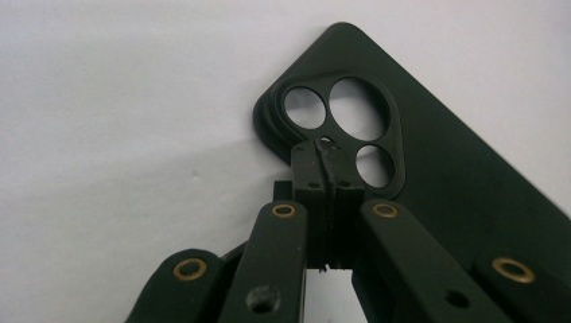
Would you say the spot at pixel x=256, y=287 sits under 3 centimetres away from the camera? Nope.
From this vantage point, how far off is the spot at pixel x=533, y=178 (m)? It's roughly 0.167 metres from the lens.
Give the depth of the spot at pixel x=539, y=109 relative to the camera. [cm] The camera is 19.1 centimetres from the spot at pixel x=539, y=109.
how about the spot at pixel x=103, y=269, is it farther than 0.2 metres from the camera Nope.
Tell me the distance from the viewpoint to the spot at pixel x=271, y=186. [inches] The camera is 4.4 inches from the spot at pixel x=271, y=186.
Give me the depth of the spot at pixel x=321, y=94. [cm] The depth is 11.8 centimetres.
